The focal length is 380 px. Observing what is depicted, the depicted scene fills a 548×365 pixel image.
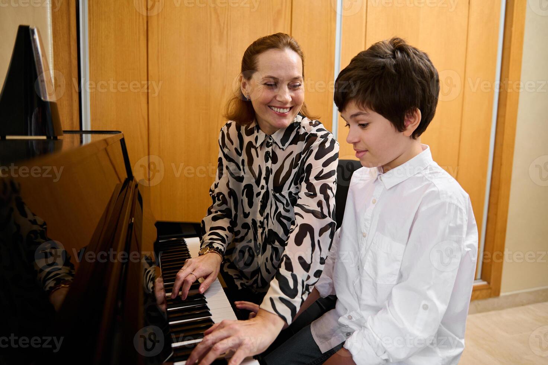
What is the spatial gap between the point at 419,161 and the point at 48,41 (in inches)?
66.5

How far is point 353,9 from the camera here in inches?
94.1

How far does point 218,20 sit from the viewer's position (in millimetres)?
2186

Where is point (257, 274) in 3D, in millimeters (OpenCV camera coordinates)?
(-59, 333, 1358)

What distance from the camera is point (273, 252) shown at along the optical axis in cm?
126

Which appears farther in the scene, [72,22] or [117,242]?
[72,22]

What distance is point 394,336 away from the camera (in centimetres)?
93

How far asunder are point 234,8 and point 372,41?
0.94 meters

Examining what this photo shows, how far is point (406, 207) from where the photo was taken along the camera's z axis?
3.44 feet

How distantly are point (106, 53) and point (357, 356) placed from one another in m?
1.98

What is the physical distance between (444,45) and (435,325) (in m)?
2.29

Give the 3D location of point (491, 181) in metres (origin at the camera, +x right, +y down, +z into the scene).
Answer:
(1.64, -0.01, 2.83)

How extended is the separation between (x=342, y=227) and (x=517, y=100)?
2.24 m

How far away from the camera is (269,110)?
3.97 feet

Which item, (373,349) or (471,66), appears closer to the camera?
(373,349)

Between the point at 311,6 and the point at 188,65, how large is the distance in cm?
84

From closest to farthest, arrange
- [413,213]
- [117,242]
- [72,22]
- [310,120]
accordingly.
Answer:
[117,242]
[413,213]
[310,120]
[72,22]

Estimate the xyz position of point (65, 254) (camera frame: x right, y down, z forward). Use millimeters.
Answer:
(-328, 114, 590)

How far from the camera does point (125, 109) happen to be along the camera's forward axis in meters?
2.15

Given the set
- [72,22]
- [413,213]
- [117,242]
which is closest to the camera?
[117,242]

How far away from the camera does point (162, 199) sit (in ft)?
7.46

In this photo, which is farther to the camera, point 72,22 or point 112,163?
point 72,22

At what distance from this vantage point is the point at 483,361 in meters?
2.14
